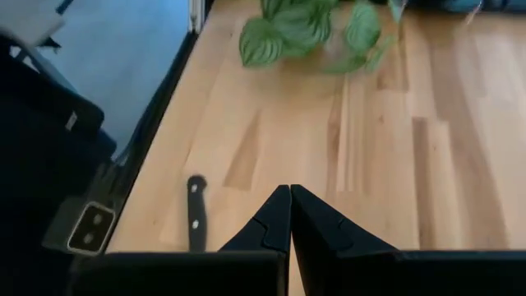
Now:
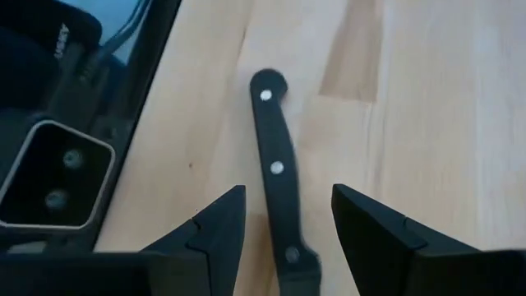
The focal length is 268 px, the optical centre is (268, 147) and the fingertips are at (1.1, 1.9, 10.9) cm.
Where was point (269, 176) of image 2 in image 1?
[191, 229]
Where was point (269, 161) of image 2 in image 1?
[192, 221]
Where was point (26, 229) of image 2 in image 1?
[75, 251]
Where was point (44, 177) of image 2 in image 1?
[86, 228]
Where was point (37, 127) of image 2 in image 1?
[87, 206]
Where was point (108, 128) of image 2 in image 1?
[112, 201]
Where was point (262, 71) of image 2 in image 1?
[193, 176]
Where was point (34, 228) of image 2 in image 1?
[78, 251]
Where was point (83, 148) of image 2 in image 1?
[102, 214]
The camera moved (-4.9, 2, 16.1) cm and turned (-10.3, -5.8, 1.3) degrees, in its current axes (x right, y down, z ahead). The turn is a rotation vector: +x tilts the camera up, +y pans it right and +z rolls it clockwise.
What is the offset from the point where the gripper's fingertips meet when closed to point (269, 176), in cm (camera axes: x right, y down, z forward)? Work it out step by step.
Same point in image 1: (191, 229)
Lens distortion: small
Corrected for the turn = (191, 229) rotated by (10.3, 5.8, -1.3) degrees = (223, 179)
Shift in x = 223 - 269 = -46 px
Pixels from centre = 223 - 268 = -45 px
Depth = (focal length * move right - pixels from centre * move ahead) / shift = (268 * (-4.9) - (-45) * 16.1) / (-46) = (-1313.2 - (-724.5)) / (-46) = -588.7 / (-46) = 12.8 cm
Right of the camera = (x - centre x) * depth / focal length = (269 - 268) * 12.8 / 268 = 0.0 cm
Down from the camera = (y - centre y) * depth / focal length = (176 - 147) * 12.8 / 268 = 1.4 cm
Offset = (right, down, depth) - fingertips = (0.0, 1.4, 12.8) - (1.1, 1.9, 10.9) = (-1.1, -0.5, 1.9) cm
Between the fingers? no
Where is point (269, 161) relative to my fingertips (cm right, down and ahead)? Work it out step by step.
Same point in image 1: (192, 221)
Lens distortion: small
Corrected for the turn = (192, 221) rotated by (10.3, 5.8, -1.3) degrees = (224, 171)
Shift in x = 224 - 269 = -45 px
Pixels from centre = 224 - 268 = -44 px
Depth = (focal length * move right - pixels from centre * move ahead) / shift = (268 * (-4.9) - (-44) * 16.1) / (-45) = (-1313.2 - (-708.4)) / (-45) = -604.8 / (-45) = 13.4 cm
Right of the camera = (x - centre x) * depth / focal length = (269 - 268) * 13.4 / 268 = 0.1 cm
Down from the camera = (y - centre y) * depth / focal length = (161 - 147) * 13.4 / 268 = 0.7 cm
Offset = (right, down, depth) - fingertips = (0.1, 0.7, 13.4) - (1.1, 1.9, 10.9) = (-1.0, -1.2, 2.5) cm
Between the fingers? no
